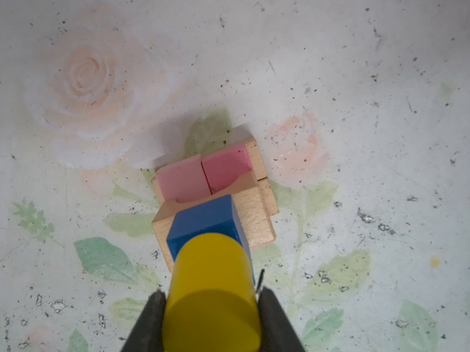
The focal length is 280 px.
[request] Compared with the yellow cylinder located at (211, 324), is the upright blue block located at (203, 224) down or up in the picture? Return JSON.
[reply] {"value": "up"}
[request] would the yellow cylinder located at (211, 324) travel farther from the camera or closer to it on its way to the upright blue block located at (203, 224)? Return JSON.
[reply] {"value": "farther"}
